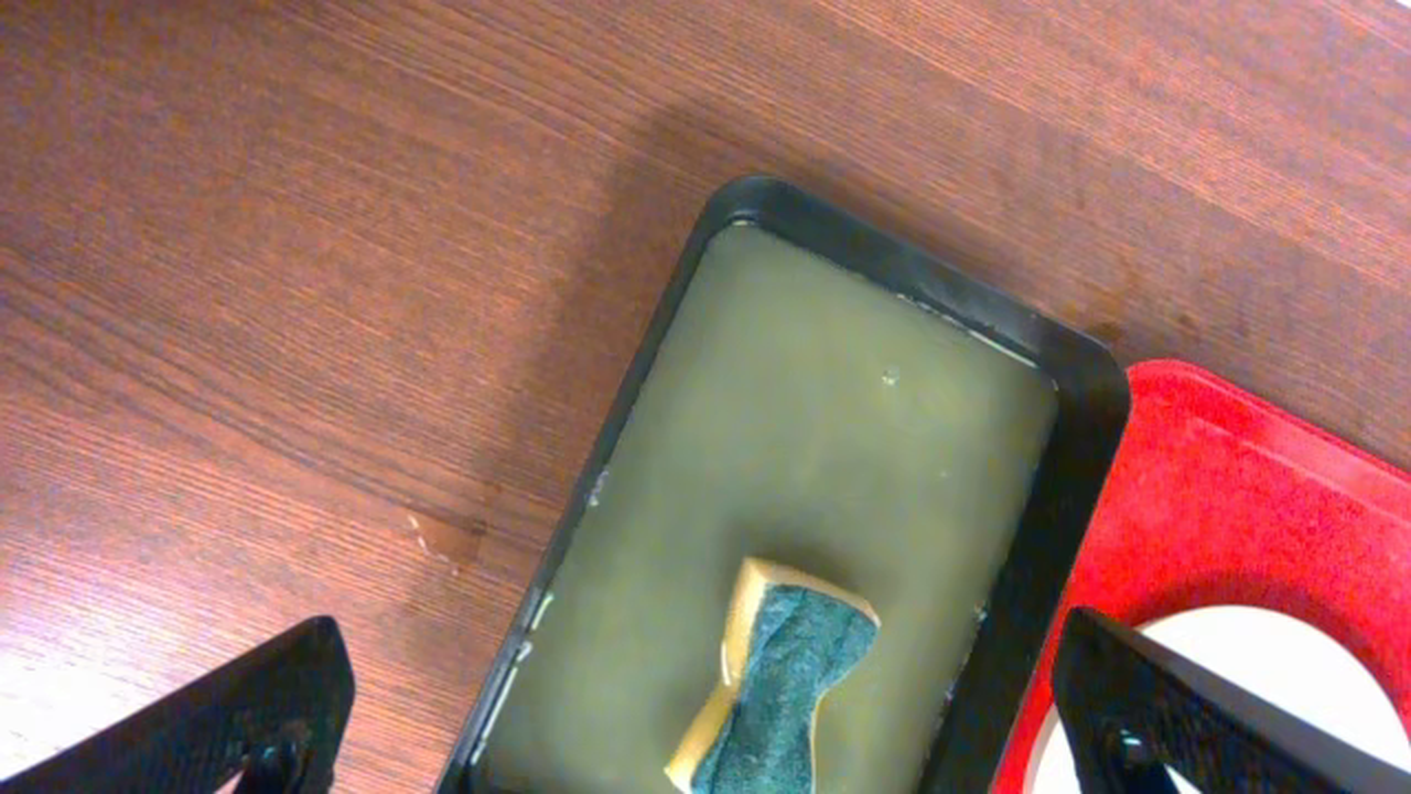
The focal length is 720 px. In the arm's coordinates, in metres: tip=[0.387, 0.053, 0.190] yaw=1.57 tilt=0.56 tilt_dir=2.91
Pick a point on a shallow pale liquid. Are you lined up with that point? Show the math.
Shallow pale liquid: pixel (830, 448)
Where the gripper would land: (634, 524)
Error right in the image ≈ 0.082 m
Error up in the image ≈ 0.032 m
Image right, in the arm's axes = (cos(yaw), sin(yaw)) = (cos(1.57), sin(1.57)) = (0.001, 1.000)
Image up, in the arm's axes = (-sin(yaw), cos(yaw)) = (-1.000, 0.001)
Move = error right × image right + error up × image up = 0.082 × (0.001, 1.000) + 0.032 × (-1.000, 0.001) = (-0.032, 0.082) m
Target = tip + move = (0.387, 0.053) + (-0.032, 0.082) = (0.355, 0.135) m
Length of the move = √((-0.032)² + 0.082²) = 0.088 m
Lined up (within 0.02 m)? 0.088 ≥ 0.02, so no
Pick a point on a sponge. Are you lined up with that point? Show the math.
Sponge: pixel (801, 627)
Where the gripper would land: (634, 524)
Error right in the image ≈ 0.062 m
Error up in the image ≈ -0.036 m
Image right, in the arm's axes = (cos(yaw), sin(yaw)) = (cos(1.57), sin(1.57)) = (0.001, 1.000)
Image up, in the arm's axes = (-sin(yaw), cos(yaw)) = (-1.000, 0.001)
Move = error right × image right + error up × image up = 0.062 × (0.001, 1.000) + (-0.036) × (-1.000, 0.001) = (0.036, 0.062) m
Target = tip + move = (0.387, 0.053) + (0.036, 0.062) = (0.423, 0.115) m
Length of the move = √(0.036² + 0.062²) = 0.072 m
Lined up (within 0.02 m)? 0.072 ≥ 0.02, so no
